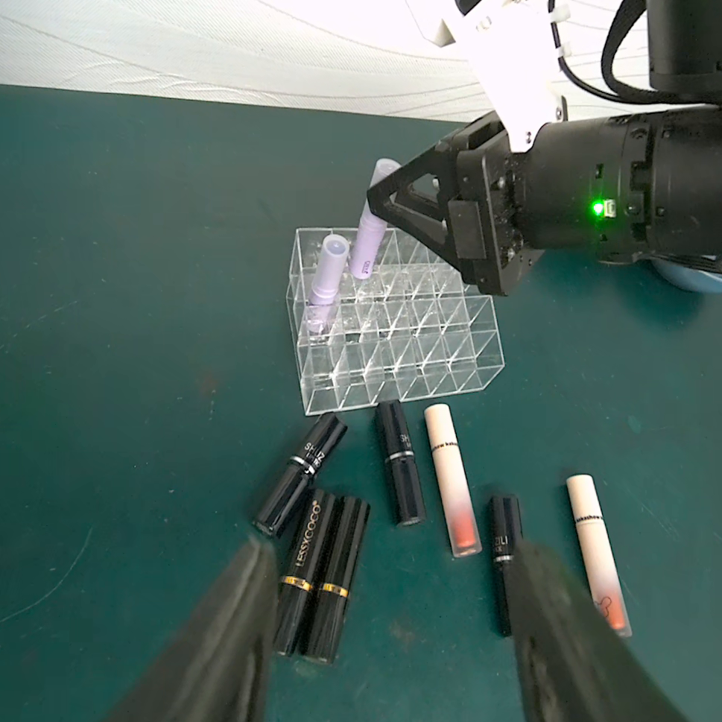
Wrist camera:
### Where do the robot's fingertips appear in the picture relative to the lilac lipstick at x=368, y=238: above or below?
Below

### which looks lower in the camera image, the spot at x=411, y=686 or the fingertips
The spot at x=411, y=686

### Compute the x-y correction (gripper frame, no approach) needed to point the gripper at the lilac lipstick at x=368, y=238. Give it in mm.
Left: 15 millimetres / down: 20 millimetres

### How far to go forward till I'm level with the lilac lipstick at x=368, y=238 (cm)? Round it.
21 centimetres

